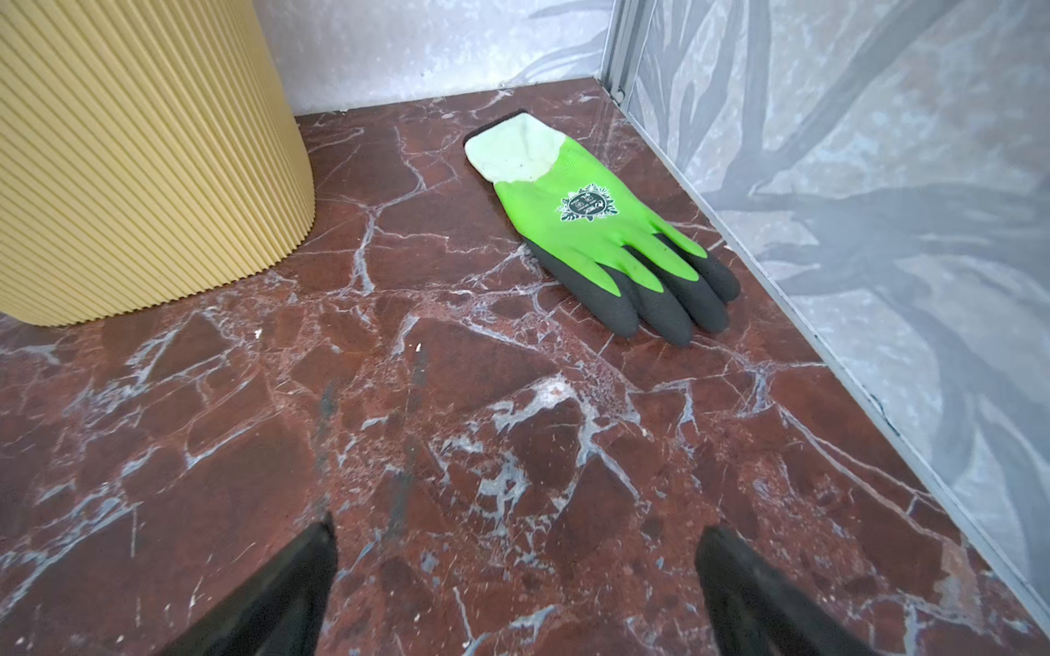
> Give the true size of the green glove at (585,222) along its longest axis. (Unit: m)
0.241
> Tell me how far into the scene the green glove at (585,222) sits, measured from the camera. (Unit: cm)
26.6
